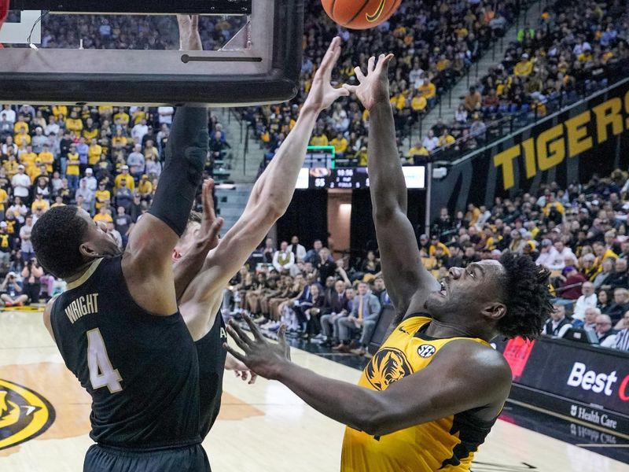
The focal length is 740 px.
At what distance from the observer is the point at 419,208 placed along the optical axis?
17969 millimetres

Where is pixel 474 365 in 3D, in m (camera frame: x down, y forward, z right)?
(0.41, 2.33, 0.51)

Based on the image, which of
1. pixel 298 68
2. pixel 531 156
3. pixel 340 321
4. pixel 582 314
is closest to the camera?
pixel 298 68

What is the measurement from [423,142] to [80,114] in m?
8.57

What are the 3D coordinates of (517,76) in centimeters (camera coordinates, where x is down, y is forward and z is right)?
(-408, 1891, 521)

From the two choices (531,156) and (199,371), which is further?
(531,156)

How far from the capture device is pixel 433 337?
263 centimetres

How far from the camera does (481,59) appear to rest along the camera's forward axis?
830 inches

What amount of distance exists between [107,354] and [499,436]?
17.1ft

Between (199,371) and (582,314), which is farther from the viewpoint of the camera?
(582,314)

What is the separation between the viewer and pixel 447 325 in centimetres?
265

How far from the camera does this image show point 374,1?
12.0ft

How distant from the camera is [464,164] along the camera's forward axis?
17.6m

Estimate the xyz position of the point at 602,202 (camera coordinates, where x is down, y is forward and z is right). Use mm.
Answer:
(-617, 13625, 5320)

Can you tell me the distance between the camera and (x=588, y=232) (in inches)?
488

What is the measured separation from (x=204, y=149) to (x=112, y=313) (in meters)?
0.63

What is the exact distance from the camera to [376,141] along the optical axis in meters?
3.31

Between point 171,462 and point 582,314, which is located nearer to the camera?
point 171,462

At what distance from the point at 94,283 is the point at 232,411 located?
17.4 feet

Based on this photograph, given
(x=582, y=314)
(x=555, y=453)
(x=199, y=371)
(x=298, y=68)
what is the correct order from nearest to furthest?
(x=298, y=68)
(x=199, y=371)
(x=555, y=453)
(x=582, y=314)

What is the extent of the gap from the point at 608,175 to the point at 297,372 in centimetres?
1553

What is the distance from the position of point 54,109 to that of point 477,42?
465 inches

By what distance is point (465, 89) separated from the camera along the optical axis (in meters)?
20.6
